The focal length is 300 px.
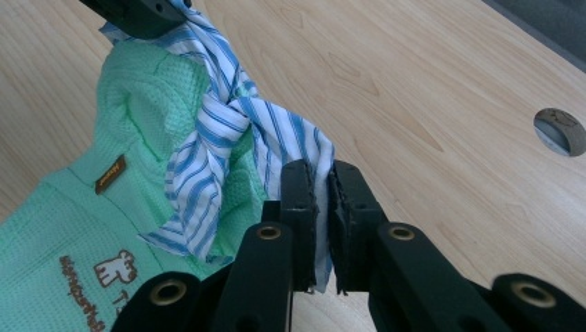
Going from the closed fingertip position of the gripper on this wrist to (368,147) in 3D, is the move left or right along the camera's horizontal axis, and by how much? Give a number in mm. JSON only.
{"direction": "right", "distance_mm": 52}

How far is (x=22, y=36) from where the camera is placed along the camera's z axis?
0.257 meters

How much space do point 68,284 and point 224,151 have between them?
6.31 inches

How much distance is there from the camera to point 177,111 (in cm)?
11.5

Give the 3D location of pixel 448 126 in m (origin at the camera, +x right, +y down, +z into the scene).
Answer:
(0.134, -0.034, 0.257)

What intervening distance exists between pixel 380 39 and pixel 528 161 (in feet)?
0.552

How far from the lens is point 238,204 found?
0.364 ft

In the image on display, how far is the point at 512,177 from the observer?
24.3 cm

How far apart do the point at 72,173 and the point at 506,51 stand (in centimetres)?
39.8

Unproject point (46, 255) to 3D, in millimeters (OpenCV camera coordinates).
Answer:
(-156, 57, 189)

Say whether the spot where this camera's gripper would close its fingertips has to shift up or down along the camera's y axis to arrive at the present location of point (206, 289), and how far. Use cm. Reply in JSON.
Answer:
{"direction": "down", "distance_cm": 1.8}

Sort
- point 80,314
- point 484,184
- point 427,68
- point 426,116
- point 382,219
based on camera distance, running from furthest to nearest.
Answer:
1. point 427,68
2. point 426,116
3. point 484,184
4. point 80,314
5. point 382,219

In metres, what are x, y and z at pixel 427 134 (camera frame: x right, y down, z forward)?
(0.114, -0.026, 0.252)

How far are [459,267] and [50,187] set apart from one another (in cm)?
29.3

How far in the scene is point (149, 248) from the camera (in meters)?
0.189

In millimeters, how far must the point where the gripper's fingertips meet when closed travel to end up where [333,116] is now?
149

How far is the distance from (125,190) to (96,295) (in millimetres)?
66

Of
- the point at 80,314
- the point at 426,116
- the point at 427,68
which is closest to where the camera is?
the point at 80,314

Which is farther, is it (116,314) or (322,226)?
(116,314)

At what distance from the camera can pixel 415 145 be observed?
0.247 meters

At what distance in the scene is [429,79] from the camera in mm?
276

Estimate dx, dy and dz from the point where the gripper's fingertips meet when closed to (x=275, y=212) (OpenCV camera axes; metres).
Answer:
(-0.013, 0.006, -0.034)

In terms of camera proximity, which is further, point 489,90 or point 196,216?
point 489,90

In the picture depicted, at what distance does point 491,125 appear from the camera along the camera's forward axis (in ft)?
0.857

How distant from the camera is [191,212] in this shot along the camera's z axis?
10.8 centimetres

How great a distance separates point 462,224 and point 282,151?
0.626ft

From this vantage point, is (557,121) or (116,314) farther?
(557,121)
